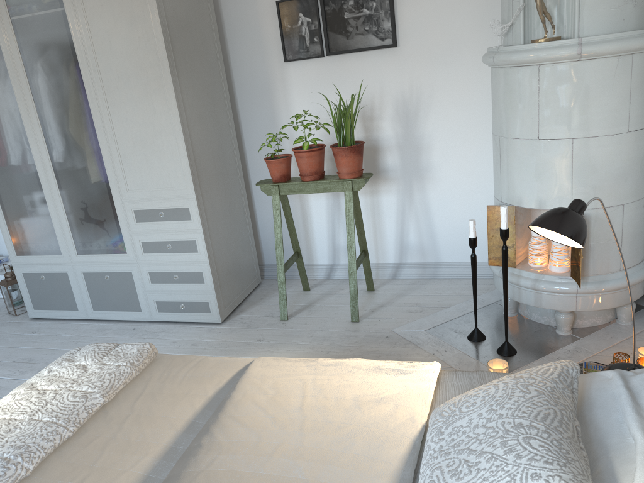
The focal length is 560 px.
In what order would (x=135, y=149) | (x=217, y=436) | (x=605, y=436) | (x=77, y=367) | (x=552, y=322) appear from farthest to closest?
(x=135, y=149) → (x=552, y=322) → (x=77, y=367) → (x=217, y=436) → (x=605, y=436)

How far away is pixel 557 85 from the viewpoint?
2308 mm

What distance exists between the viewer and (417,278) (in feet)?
11.7

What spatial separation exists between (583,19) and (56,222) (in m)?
2.98

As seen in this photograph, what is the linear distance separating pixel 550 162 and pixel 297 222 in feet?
5.76

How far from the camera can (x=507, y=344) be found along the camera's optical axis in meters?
2.58

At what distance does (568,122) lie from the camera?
7.67ft

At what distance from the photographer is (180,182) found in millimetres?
3026

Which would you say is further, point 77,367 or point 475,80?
point 475,80

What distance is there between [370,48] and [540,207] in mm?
1366

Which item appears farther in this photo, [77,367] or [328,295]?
[328,295]

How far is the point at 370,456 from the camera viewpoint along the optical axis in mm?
1187

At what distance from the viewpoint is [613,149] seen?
2.35 meters

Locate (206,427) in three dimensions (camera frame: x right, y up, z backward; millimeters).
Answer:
(-283, -433, -1369)

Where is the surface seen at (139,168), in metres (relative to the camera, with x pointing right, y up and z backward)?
(-1.01, 0.46, -3.07)

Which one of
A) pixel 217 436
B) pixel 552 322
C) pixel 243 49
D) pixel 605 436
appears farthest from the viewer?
pixel 243 49

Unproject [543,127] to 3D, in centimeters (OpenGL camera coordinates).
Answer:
(95, 53, -240)

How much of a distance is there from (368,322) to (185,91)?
5.20ft

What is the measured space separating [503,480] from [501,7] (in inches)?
89.4

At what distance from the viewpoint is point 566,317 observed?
264cm

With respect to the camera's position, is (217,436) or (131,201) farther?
(131,201)

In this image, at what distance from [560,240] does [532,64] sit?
1042 millimetres

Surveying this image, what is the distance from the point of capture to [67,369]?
5.63 feet
